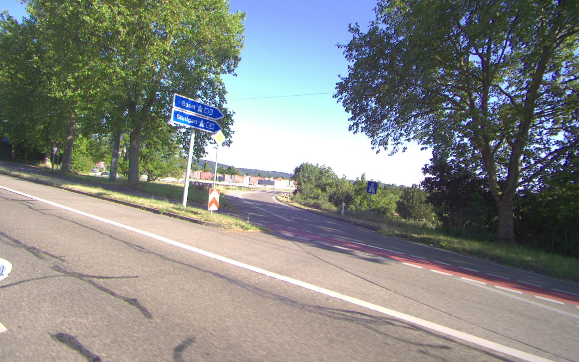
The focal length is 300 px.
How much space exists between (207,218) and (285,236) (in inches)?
110

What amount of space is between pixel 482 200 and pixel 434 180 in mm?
3922

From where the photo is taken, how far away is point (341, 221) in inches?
800

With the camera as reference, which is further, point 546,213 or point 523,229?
point 523,229

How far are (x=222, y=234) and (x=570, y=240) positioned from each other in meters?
17.5

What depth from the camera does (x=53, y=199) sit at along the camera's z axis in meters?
11.2

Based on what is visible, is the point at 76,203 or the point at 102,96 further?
the point at 102,96

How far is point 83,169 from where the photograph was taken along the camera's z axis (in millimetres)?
48044

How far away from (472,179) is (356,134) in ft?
23.7

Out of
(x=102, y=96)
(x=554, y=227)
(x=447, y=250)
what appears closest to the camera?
(x=447, y=250)

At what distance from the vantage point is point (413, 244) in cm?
1326

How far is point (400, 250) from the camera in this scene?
34.7 feet

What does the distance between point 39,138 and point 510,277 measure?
5345cm

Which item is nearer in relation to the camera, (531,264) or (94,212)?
(94,212)

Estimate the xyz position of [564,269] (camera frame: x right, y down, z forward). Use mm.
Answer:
(9010, 2560, 9812)

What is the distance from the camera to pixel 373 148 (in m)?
21.6

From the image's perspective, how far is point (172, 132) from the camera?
74.2 feet

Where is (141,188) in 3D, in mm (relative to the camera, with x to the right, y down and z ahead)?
(-10087, -39, 20115)

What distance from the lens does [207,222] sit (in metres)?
10.0

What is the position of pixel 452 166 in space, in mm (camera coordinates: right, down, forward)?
(10955, -1466, 20221)

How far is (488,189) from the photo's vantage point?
63.7 feet

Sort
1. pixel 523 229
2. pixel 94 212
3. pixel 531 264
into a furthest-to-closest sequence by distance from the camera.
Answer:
pixel 523 229
pixel 531 264
pixel 94 212

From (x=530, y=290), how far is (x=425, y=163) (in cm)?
1252
